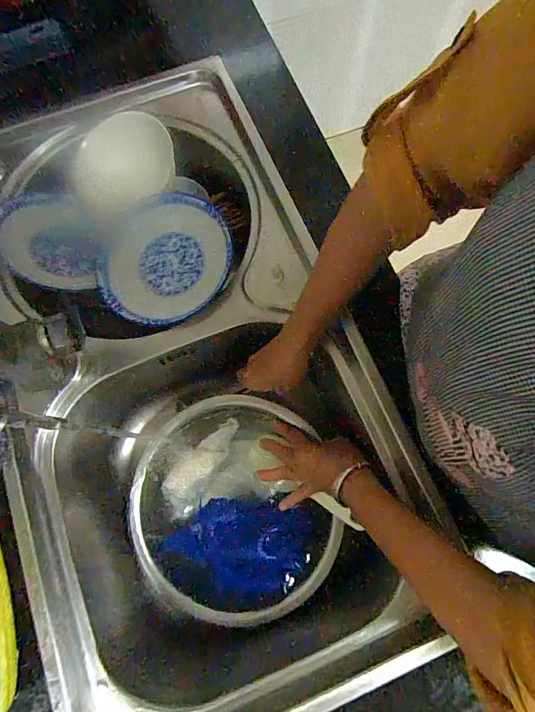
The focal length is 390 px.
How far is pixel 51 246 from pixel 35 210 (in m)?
0.054

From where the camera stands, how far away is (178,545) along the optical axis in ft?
1.619

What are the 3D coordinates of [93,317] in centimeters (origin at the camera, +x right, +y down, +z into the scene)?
(-21.1, -4.7, 47.4)

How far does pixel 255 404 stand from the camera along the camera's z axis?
0.511 m

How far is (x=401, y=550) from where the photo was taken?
1.135 ft

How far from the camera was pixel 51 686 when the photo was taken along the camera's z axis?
363mm

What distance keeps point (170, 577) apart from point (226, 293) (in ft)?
1.150

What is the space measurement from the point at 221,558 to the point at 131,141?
0.565 m

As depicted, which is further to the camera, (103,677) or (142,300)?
(142,300)

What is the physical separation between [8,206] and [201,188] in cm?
26.0

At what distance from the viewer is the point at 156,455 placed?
0.509m

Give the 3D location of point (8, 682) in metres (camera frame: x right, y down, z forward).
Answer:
(-0.220, 0.276, 0.342)

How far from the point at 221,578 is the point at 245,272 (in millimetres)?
373

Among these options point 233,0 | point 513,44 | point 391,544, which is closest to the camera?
point 513,44

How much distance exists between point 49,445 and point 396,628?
15.54 inches

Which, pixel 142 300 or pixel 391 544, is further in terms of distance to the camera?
pixel 142 300

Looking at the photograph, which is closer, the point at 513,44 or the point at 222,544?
the point at 513,44

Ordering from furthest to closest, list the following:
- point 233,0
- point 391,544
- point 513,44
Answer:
point 233,0 → point 391,544 → point 513,44

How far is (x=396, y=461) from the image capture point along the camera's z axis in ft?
1.254

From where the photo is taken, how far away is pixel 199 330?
0.463 metres

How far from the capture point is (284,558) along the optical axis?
0.484 meters

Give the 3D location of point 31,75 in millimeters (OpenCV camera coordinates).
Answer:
(-300, -358, 490)

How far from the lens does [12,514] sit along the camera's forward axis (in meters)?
0.396
